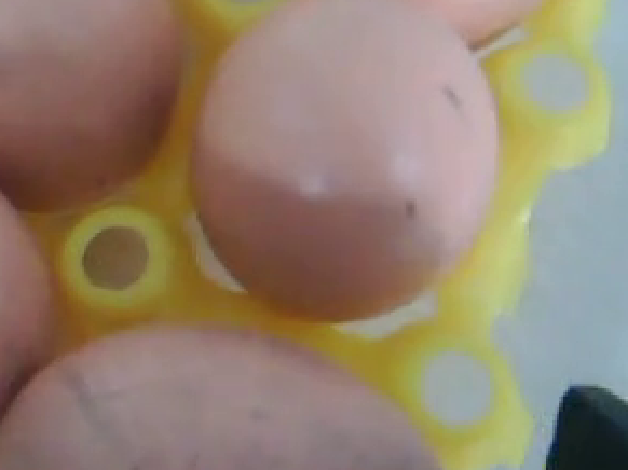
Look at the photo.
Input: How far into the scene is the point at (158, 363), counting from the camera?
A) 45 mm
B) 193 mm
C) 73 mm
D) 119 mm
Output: D) 119 mm
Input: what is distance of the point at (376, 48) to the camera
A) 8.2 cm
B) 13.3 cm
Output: B) 13.3 cm
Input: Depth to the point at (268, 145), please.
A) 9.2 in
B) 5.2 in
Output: B) 5.2 in
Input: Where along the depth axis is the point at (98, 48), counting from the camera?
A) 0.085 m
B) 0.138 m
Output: B) 0.138 m
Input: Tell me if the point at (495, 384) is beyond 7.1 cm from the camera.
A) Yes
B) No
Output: A) Yes
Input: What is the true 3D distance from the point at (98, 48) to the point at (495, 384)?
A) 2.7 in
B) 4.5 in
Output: A) 2.7 in
